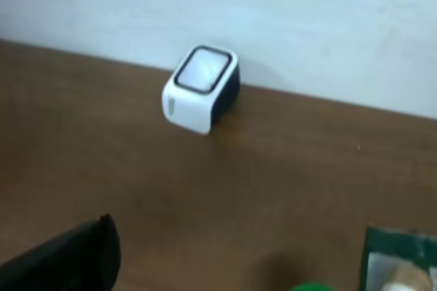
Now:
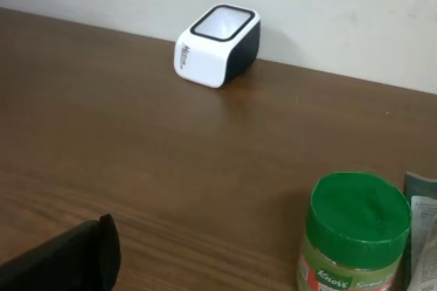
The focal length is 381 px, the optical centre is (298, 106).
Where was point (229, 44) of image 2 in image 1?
[210, 98]
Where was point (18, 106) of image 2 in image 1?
[34, 180]
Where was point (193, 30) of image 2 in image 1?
[176, 81]
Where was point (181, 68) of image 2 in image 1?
[170, 115]
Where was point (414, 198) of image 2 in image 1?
[371, 255]
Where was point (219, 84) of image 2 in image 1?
[206, 131]
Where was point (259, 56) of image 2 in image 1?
[243, 85]
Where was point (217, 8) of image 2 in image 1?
[197, 50]
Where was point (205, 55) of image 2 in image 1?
[189, 108]
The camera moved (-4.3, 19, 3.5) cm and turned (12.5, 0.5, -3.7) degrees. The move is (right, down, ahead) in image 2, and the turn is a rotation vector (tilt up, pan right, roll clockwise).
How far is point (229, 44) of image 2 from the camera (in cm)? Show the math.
Same point in image 1: (210, 98)
Lens distortion: small
Without the rotation = (210, 98) rotated by (-12.5, -0.5, 3.7) degrees = (203, 176)
Disparity in y = 176 − 44 = 132 px
Pixels from centre = 176 − 106 = 70 px
Depth = (focal length × move down − pixels from centre × move ahead) / disparity = (381 × 19 − 70 × 3.5) / 132 = (7239 − 245) / 132 = 6994 / 132 = 53.0 cm
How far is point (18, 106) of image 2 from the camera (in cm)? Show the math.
Same point in image 1: (34, 180)
Lens distortion: small
Without the rotation = (34, 180) rotated by (-12.5, -0.5, 3.7) degrees = (4, 253)
Disparity in y = 253 − 106 = 147 px
Pixels from centre = 253 − 106 = 147 px
Depth = (focal length × move down − pixels from centre × move ahead) / disparity = (381 × 19 − 147 × 3.5) / 147 = (7239 − 514.5) / 147 = 6724.5 / 147 = 45.7 cm
